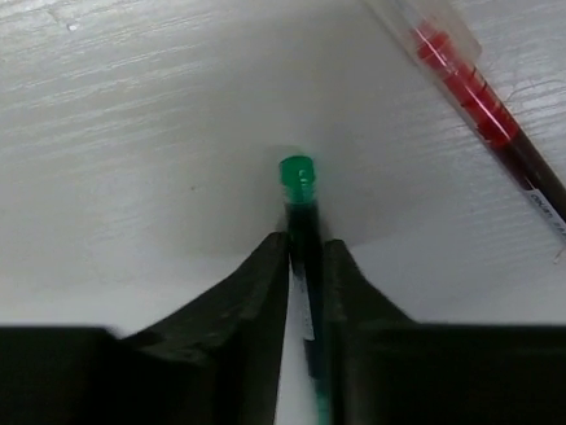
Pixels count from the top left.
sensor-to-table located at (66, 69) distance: 12.4cm.
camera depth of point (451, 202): 14.6cm.
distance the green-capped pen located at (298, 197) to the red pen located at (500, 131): 5.7cm.
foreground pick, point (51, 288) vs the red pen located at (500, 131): The red pen located at (500, 131).
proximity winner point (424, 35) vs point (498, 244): Point (424, 35).
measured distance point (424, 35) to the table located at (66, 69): 8.7cm.
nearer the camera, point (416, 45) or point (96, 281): Point (416, 45).
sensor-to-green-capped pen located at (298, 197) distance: 13.9cm.
